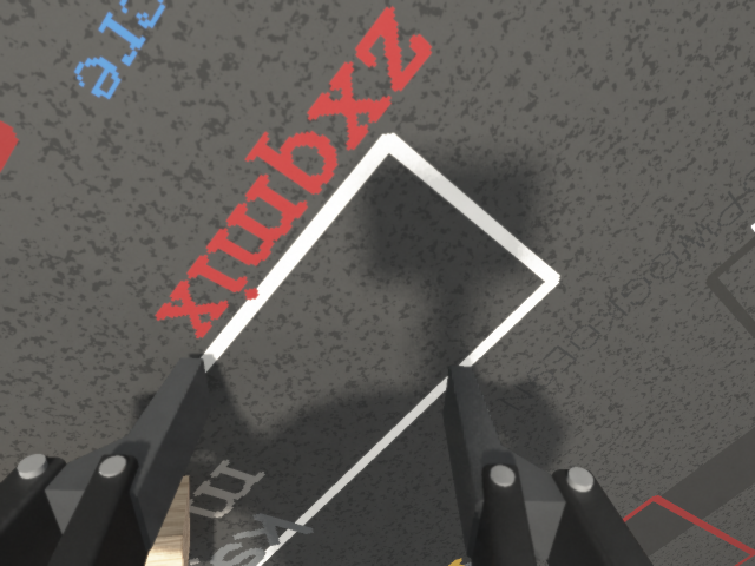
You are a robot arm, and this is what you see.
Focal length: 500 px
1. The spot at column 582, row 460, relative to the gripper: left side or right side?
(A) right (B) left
(A) right
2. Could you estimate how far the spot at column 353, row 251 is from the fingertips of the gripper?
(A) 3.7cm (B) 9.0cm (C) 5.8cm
(A) 3.7cm
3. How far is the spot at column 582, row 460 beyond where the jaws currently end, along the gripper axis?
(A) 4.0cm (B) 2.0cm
(A) 4.0cm
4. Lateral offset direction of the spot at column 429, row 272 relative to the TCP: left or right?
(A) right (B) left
(A) right
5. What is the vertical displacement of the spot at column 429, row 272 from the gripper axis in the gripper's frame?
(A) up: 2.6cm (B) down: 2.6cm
(A) up: 2.6cm
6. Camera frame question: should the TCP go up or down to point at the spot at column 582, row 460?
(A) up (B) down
(B) down
